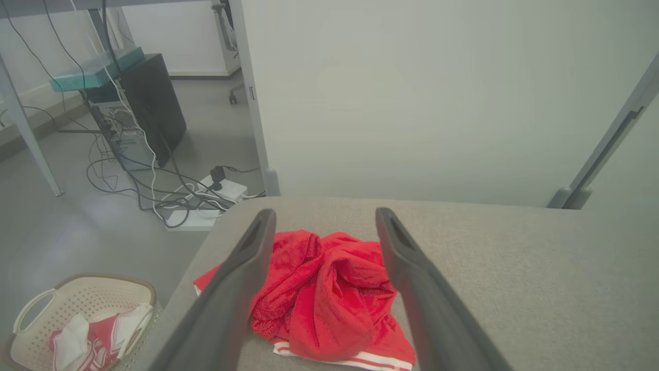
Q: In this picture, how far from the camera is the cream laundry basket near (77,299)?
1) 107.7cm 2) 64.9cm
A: 2
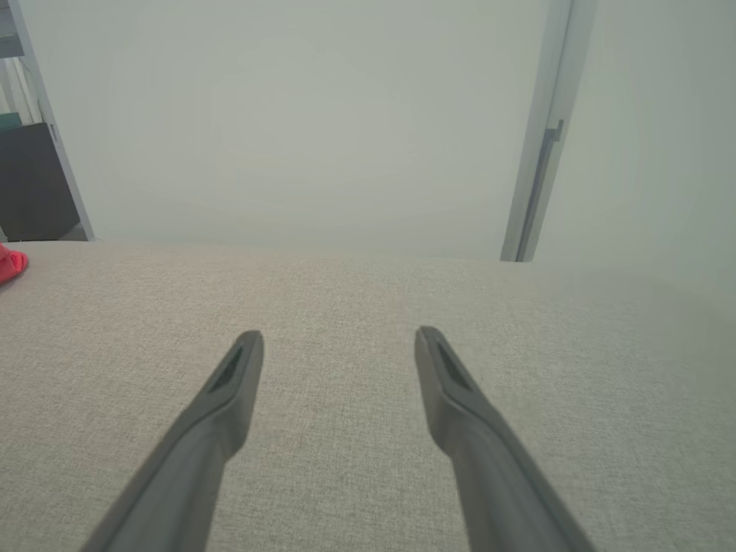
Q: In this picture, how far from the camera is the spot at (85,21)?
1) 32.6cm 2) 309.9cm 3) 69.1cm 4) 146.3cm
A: 3
